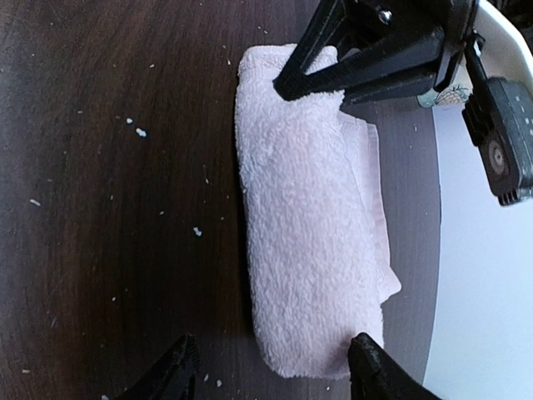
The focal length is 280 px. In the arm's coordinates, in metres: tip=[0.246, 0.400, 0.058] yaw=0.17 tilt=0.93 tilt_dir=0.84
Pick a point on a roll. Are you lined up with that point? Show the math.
Roll: at (308, 225)
Where the gripper would land if lowered vertically: (204, 320)
Error right in the image ≈ 0.020 m
Error up in the image ≈ 0.045 m
Image right, in the arm's axes = (cos(yaw), sin(yaw)) = (cos(0.17), sin(0.17)) = (0.986, 0.169)
Image up, in the arm's axes = (-sin(yaw), cos(yaw)) = (-0.169, 0.986)
Move = error right × image right + error up × image up = 0.020 × (0.986, 0.169) + 0.045 × (-0.169, 0.986) = (0.012, 0.048) m
Target = tip + move = (0.246, 0.400) + (0.012, 0.048) = (0.258, 0.448) m
Length of the move = √(0.012² + 0.048²) = 0.049 m
Lined up (within 0.02 m)? 0.049 ≥ 0.02, so no
